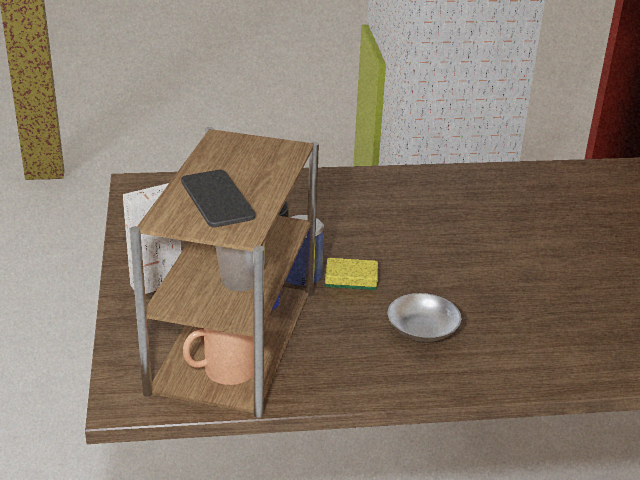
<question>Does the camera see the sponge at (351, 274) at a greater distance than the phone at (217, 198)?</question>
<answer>yes</answer>
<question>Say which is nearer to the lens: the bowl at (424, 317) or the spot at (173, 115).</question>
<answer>Comparing the bowl at (424, 317) with the spot at (173, 115), the nearer to the camera is the bowl at (424, 317).</answer>
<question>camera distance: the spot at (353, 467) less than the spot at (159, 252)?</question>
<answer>no</answer>
